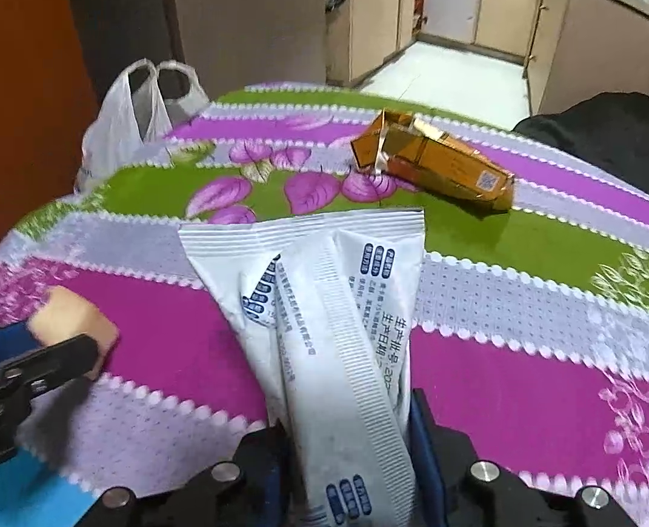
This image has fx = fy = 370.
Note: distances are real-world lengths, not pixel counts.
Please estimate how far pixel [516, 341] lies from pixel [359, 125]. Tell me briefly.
It comes to 23 cm.
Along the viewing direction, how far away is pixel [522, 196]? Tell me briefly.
I'd say 24 cm.
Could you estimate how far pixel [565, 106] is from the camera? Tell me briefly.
Looks like 113 cm.
